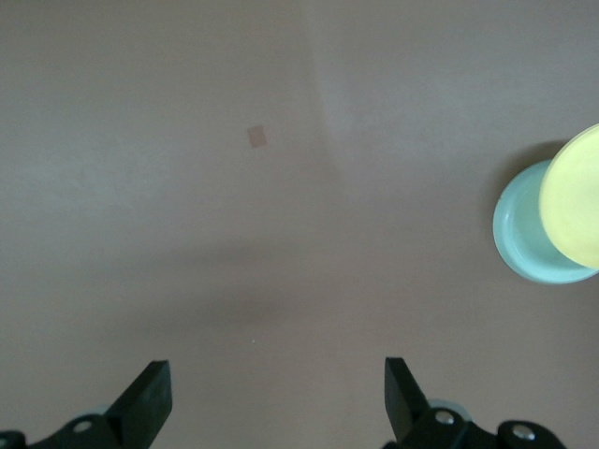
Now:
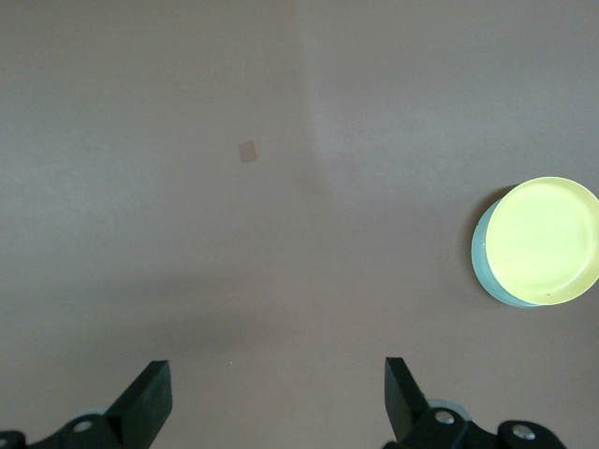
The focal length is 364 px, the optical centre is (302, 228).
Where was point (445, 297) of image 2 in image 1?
[465, 275]
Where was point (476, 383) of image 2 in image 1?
[500, 360]
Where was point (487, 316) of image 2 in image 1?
[511, 293]
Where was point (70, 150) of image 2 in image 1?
[91, 145]
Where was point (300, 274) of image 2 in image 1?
[316, 255]
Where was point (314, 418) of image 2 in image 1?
[335, 393]
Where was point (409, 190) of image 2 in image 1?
[424, 165]
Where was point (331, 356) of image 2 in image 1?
[350, 334]
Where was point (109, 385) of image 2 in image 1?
[145, 362]
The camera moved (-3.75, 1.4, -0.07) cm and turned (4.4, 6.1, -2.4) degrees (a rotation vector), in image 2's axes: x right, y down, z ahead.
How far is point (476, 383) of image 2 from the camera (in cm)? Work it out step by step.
In image 1: (500, 360)
Lens distortion: small
With the camera's turn undone = (500, 360) rotated by (-4.4, -6.1, 2.4) degrees = (452, 392)
Parallax in x = 452 - 476 = -24 px
Pixels from centre = 452 - 302 = 150 px
Depth = (focal length * move right - pixels from centre * move ahead) / parallax = (364 * (-3.75) - 150 * (-0.07)) / (-24) = (-1365 - (-10.5)) / (-24) = -1354.5 / (-24) = 56.4 cm
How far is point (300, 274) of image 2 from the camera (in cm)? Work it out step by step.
In image 1: (316, 255)
Lens distortion: small
With the camera's turn undone = (316, 255) rotated by (-4.4, -6.1, 2.4) degrees = (275, 283)
Parallax in x = 275 - 300 = -25 px
Pixels from centre = 275 - 302 = -27 px
Depth = (focal length * move right - pixels from centre * move ahead) / parallax = (364 * (-3.75) - (-27) * (-0.07)) / (-25) = (-1365 - 1.89) / (-25) = -1366.89 / (-25) = 54.7 cm
